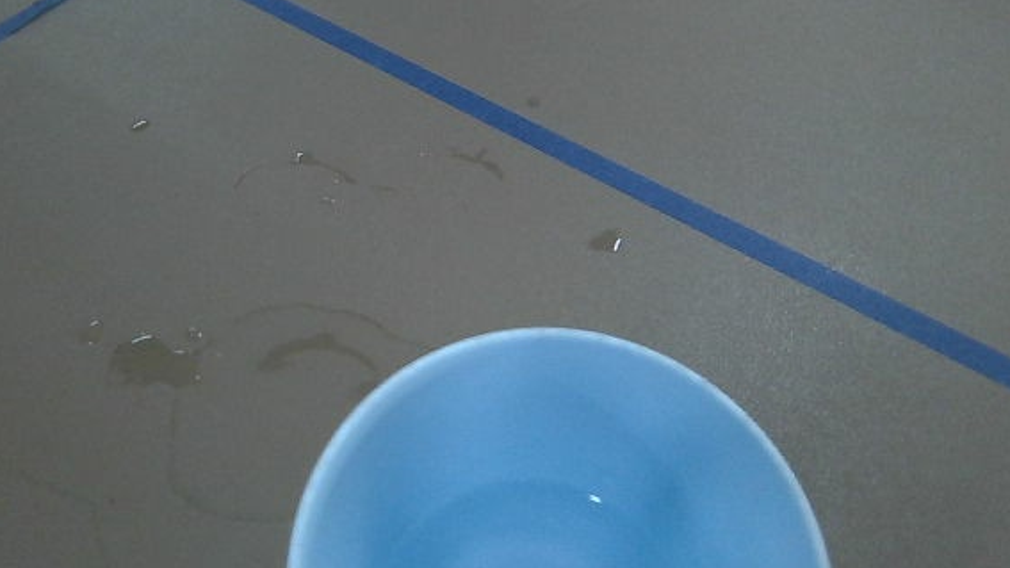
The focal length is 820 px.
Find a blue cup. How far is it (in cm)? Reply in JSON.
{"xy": [545, 515], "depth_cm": 17.7}
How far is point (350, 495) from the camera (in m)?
0.138
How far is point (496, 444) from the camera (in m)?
0.160
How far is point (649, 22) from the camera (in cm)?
32.0
